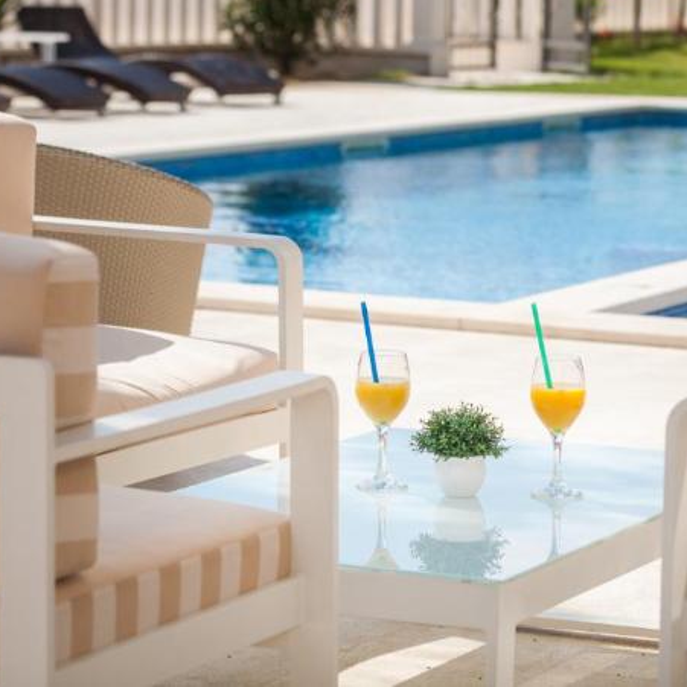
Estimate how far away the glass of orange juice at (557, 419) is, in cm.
360.0
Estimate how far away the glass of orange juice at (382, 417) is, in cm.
367.6
